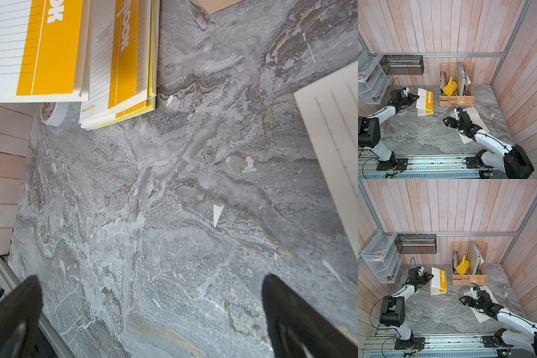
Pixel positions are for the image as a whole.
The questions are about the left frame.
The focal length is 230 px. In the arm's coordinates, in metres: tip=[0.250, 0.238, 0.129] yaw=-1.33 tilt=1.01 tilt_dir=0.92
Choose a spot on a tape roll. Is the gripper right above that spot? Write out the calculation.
Tape roll: at (54, 112)
Spot straight below the gripper: (262, 260)
Offset right in the picture ≈ -0.367 m
Offset up in the picture ≈ 0.225 m
Picture right, in the arm's axes = (cos(yaw), sin(yaw)) = (cos(-1.33), sin(-1.33)) = (0.238, -0.971)
Picture up, in the arm's axes = (-sin(yaw), cos(yaw)) = (0.971, 0.238)
Move = offset right × picture right + offset up × picture up = -0.367 × (0.238, -0.971) + 0.225 × (0.971, 0.238) = (0.131, 0.410) m
New position = tip + move = (0.250, 0.238) + (0.131, 0.410) = (0.381, 0.648) m
Distance to move = √(0.131² + 0.410²) = 0.430 m
Lined up (within 0.02 m)? 0.430 ≥ 0.02, so no
